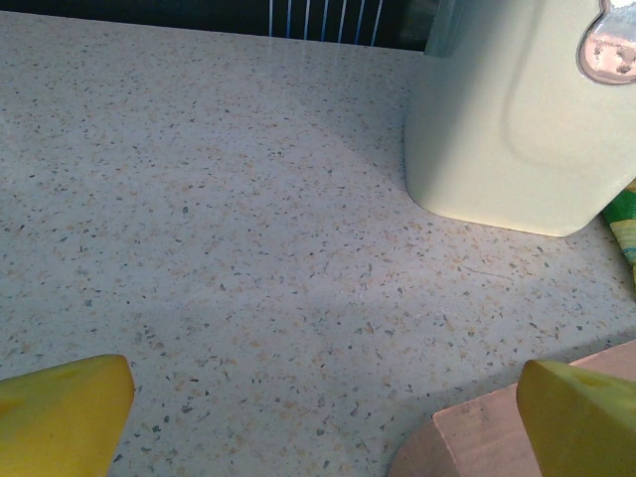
- Can you tell if the surface at (466, 148) is closer to the camera than the surface at (174, 52)?
- yes
- Range to the surface at (497, 312)?
- 19.9 cm
- What is the distance between the camera and the surface at (415, 453)?
- 15.0 cm
- Give me the depth of the surface at (262, 41).
- 38.0 cm
